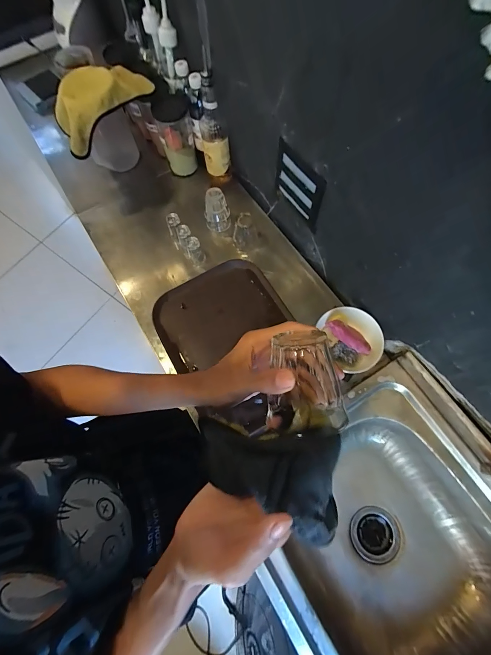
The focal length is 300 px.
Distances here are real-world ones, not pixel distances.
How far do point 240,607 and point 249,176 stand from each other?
147.3 cm

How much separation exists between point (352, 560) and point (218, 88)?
3.625 feet

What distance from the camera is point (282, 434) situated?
0.262 meters

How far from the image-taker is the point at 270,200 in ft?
2.701

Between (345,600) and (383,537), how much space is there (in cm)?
15.8

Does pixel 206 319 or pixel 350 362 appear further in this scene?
pixel 206 319

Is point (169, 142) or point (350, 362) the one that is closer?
point (350, 362)

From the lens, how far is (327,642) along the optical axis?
533 mm

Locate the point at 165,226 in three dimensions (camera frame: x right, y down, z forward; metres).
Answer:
(-0.231, -0.293, 0.873)

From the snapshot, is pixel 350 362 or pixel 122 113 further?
pixel 122 113

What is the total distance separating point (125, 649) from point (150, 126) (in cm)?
105.1

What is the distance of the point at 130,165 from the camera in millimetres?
939

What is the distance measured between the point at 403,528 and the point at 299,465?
0.659 meters

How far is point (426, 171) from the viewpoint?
395 millimetres

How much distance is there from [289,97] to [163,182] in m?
0.513

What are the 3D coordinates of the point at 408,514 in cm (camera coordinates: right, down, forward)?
(38.4, 43.8, 70.7)

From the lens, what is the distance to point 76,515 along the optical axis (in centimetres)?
30.4

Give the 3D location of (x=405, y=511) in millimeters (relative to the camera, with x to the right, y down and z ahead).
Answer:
(377, 433, 710)

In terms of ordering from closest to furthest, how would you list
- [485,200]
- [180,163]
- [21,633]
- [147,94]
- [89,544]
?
[21,633] < [89,544] < [485,200] < [147,94] < [180,163]

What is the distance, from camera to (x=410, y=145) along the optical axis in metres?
0.389

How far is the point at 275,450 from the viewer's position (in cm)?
25.6

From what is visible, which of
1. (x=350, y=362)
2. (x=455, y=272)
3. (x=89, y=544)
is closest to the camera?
(x=89, y=544)

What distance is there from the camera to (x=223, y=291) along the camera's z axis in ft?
2.599
